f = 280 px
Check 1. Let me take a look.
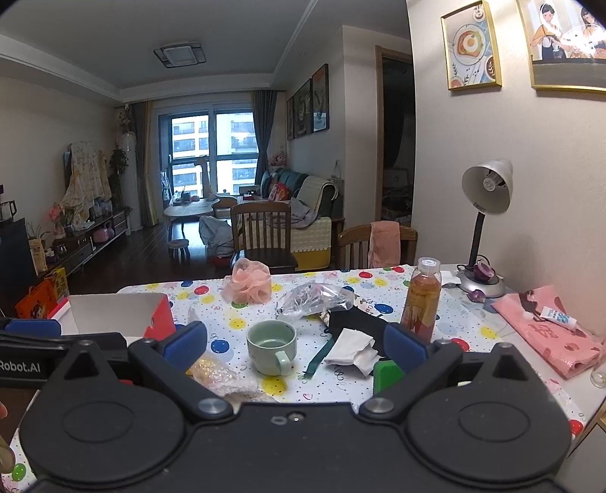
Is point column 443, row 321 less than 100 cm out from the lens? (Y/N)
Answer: Y
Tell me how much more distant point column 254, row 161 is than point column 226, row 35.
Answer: The additional distance from the camera to point column 254, row 161, beyond point column 226, row 35, is 261 cm.
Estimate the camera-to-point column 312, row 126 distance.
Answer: Point column 312, row 126 is at a depth of 296 cm.
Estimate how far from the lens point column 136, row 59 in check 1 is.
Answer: Seen from the camera, point column 136, row 59 in check 1 lies at a depth of 239 cm.
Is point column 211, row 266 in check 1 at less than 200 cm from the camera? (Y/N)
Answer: N
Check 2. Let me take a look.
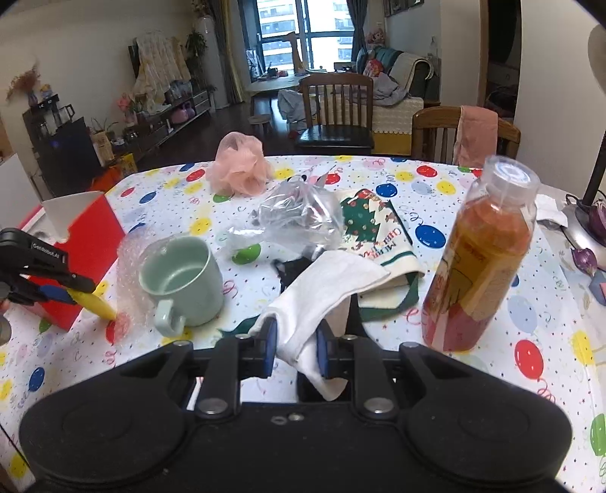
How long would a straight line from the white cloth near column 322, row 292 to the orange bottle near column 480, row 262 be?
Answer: Between the white cloth near column 322, row 292 and the orange bottle near column 480, row 262, the distance is 12 cm.
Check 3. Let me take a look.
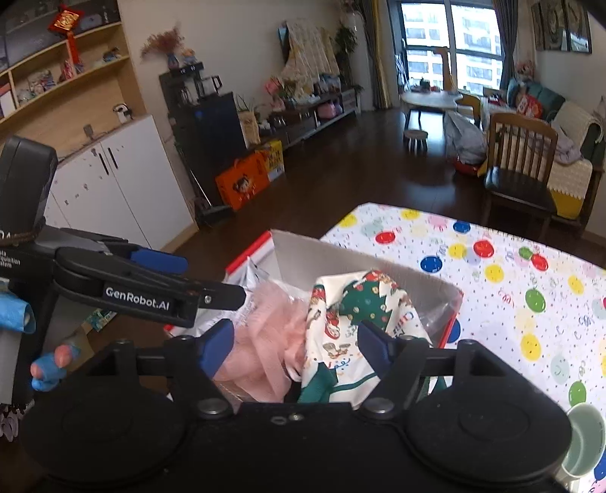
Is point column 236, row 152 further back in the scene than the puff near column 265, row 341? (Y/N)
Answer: Y
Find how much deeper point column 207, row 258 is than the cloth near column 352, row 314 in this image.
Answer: Point column 207, row 258 sits deeper in the scene than the cloth near column 352, row 314, by 145 cm.
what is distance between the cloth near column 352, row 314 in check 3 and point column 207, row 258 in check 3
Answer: The straight-line distance between the cloth near column 352, row 314 in check 3 and point column 207, row 258 in check 3 is 159 cm.
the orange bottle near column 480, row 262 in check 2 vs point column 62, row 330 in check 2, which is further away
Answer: Checking the orange bottle near column 480, row 262 in check 2 against point column 62, row 330 in check 2, the farther from the camera turns out to be point column 62, row 330 in check 2.
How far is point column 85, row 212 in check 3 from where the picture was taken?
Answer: Point column 85, row 212 in check 3 appears at a camera distance of 124 cm.
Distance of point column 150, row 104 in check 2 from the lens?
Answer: The camera is separated from point column 150, row 104 in check 2 by 268 cm.
